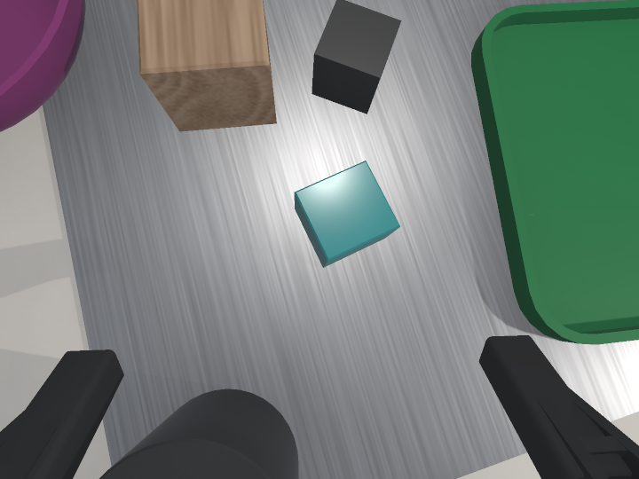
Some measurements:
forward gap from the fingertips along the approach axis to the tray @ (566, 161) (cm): 9.8
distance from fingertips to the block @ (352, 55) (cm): 11.7
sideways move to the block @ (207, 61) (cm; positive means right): -3.1
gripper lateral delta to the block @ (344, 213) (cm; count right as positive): 1.6
